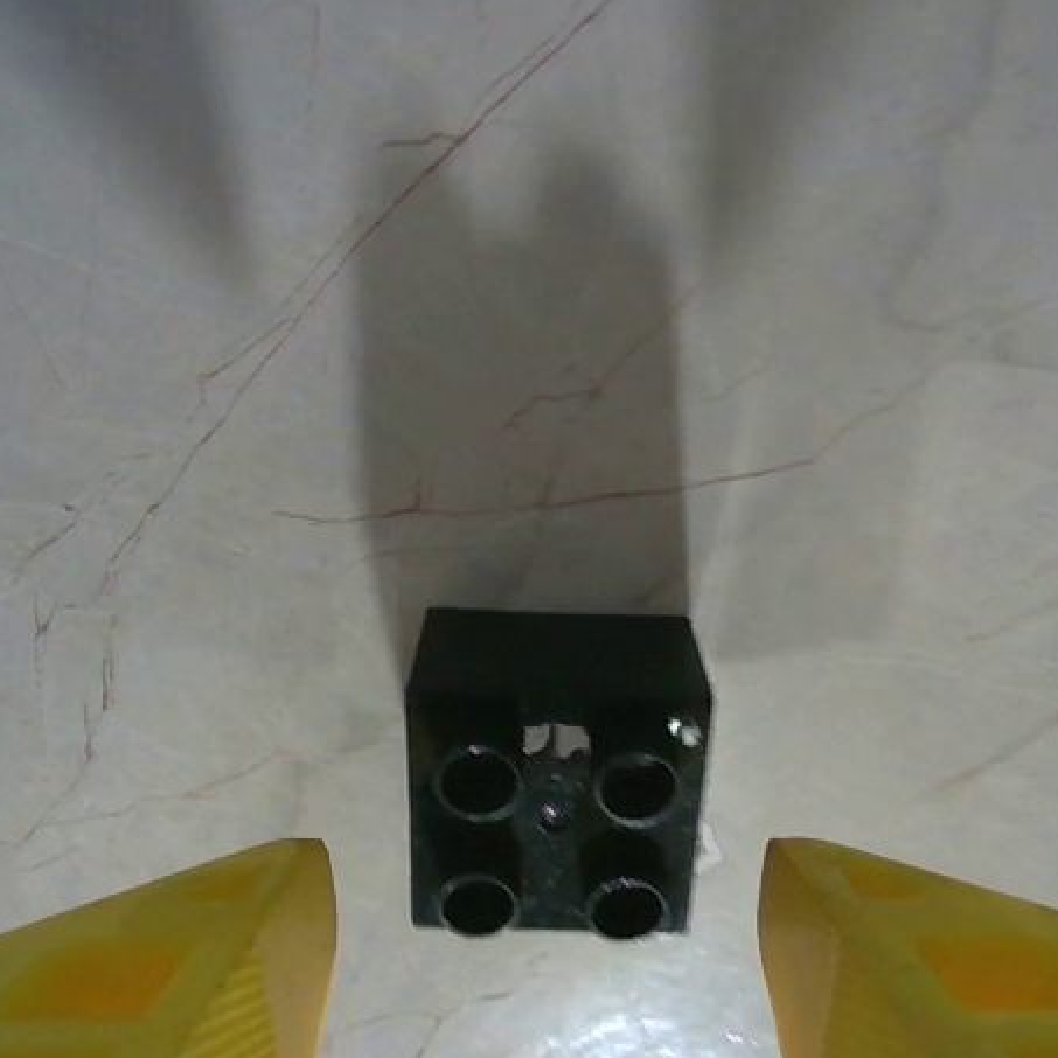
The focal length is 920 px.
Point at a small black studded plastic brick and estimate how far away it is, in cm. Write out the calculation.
Pixel: (557, 762)
Edge pixels: (552, 931), (562, 613)
Apparent size = √((562 − 552)² + (931 − 613)²) = 318 px
True size ≈ 3.6 cm
Depth = focal length × true size / apparent size = 920 × 3.6 / 318 = 10.4 cm
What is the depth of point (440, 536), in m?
0.11
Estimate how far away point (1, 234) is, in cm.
9.5
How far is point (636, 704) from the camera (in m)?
0.09
